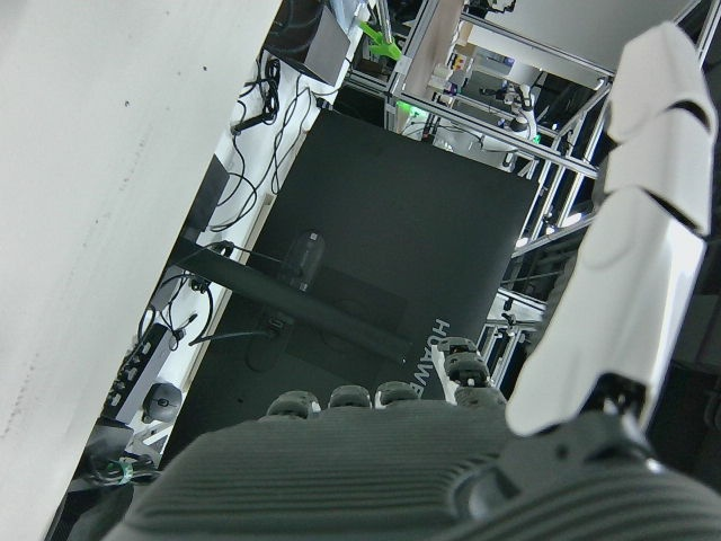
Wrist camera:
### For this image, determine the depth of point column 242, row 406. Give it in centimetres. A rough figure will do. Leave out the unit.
66

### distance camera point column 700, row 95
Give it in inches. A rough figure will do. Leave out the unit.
4

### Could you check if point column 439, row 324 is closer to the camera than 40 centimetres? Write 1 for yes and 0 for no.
0

